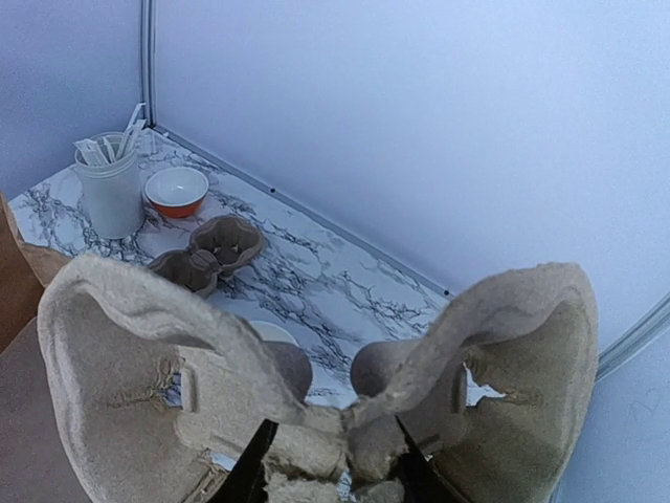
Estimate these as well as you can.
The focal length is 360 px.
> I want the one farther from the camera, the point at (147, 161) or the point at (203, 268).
The point at (147, 161).
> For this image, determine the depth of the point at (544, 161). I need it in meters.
Roughly 0.449 m.
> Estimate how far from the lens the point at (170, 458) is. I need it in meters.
It's about 0.106 m away.
